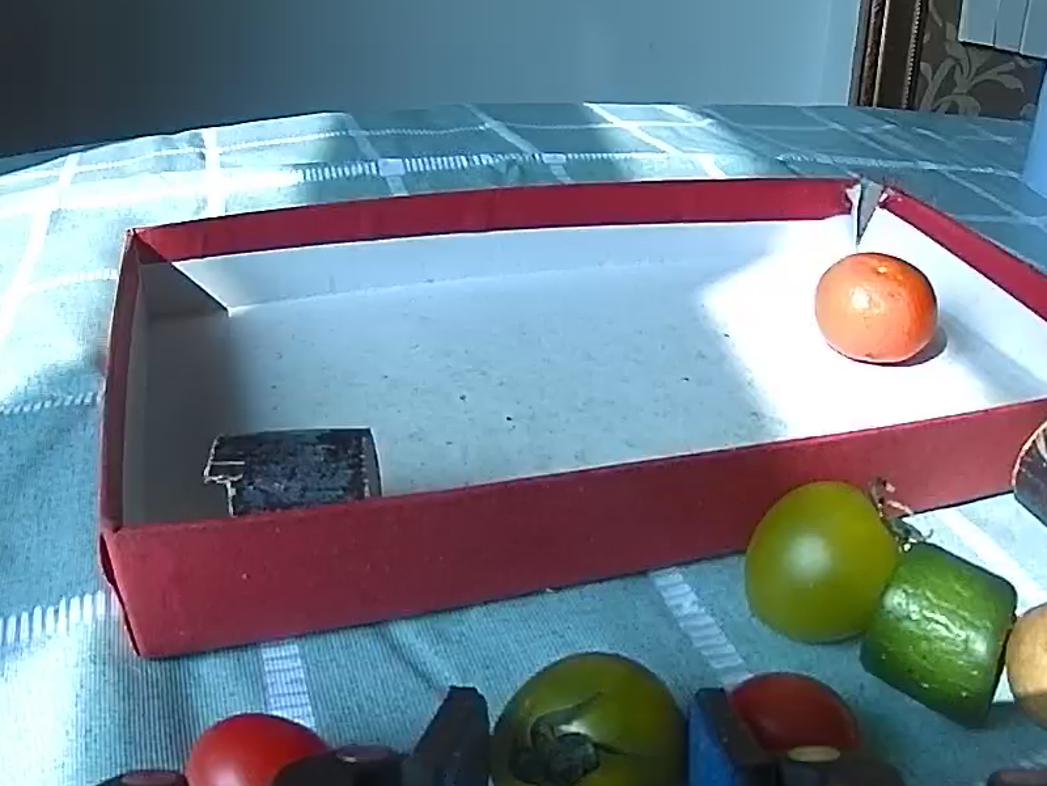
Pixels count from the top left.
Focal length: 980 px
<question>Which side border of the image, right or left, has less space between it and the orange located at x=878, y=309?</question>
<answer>right</answer>
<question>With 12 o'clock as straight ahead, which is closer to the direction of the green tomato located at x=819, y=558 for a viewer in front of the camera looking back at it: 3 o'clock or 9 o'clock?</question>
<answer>9 o'clock</answer>
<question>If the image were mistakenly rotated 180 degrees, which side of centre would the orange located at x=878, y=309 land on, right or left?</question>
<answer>left</answer>
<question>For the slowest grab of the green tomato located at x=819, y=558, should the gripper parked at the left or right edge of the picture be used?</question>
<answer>left</answer>
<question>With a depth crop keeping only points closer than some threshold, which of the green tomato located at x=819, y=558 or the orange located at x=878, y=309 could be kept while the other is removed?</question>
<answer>the green tomato</answer>
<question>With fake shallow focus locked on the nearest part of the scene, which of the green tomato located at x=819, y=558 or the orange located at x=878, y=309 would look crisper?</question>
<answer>the green tomato</answer>
